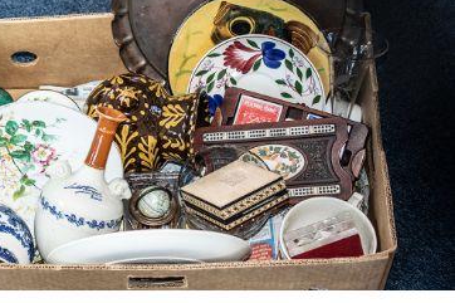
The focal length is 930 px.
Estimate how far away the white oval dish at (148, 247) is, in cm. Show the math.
Edge pixels: (55, 248), (249, 244)
Physical size ≈ 24.5 cm
Size in the image = sqrt((249 - 55)^2 + (248 - 244)^2) = 194 px
Distance from the camera = focal length * physical size / size in the image = 930 * 24.5 / 194 = 117.4 cm
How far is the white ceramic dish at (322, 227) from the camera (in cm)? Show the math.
Edge pixels: (279, 234), (375, 231)
Physical size ≈ 13.5 cm
Size in the image = sqrt((375 - 279)^2 + (234 - 231)^2) = 96 px
Distance from the camera = focal length * physical size / size in the image = 930 * 13.5 / 96 = 130.8 cm
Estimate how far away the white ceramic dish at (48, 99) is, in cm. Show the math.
Edge pixels: (16, 100), (80, 110)
Physical size ≈ 10.5 cm
Size in the image = sqrt((80 - 16)^2 + (110 - 100)^2) = 65 px
Distance from the camera = focal length * physical size / size in the image = 930 * 10.5 / 65 = 150.2 cm
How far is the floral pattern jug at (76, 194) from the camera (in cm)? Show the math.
Edge pixels: (100, 107), (55, 249)
Physical size ≈ 19.6 cm
Size in the image = sqrt((100 - 55)^2 + (249 - 107)^2) = 149 px
Distance from the camera = focal length * physical size / size in the image = 930 * 19.6 / 149 = 122.3 cm
